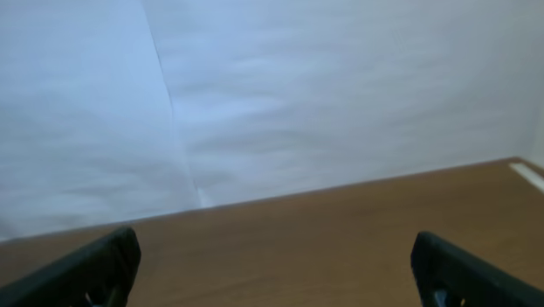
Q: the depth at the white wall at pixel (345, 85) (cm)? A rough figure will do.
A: Approx. 62 centimetres
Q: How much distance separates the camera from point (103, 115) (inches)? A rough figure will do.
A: Approx. 26 inches
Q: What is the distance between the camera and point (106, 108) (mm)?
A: Approx. 643 millimetres
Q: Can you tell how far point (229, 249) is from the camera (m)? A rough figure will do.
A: Approx. 0.57 metres
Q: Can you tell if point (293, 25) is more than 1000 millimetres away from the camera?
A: No
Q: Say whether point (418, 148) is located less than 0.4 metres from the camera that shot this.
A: No
